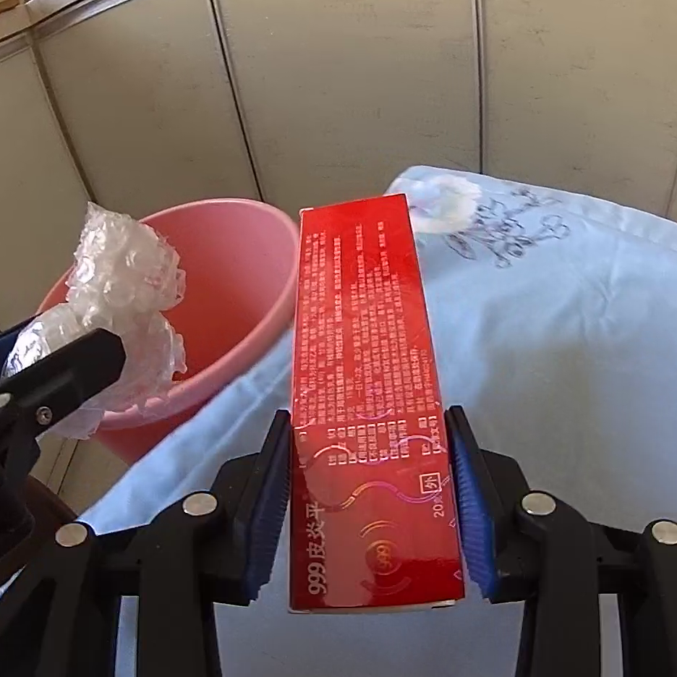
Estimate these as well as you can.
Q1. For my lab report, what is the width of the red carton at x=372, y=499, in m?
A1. about 0.039 metres

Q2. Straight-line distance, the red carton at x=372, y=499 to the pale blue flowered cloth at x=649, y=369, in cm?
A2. about 18.1 centimetres

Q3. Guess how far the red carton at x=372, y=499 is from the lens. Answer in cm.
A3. about 9.7 centimetres

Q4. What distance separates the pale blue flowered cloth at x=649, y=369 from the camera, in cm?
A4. about 20.1 centimetres

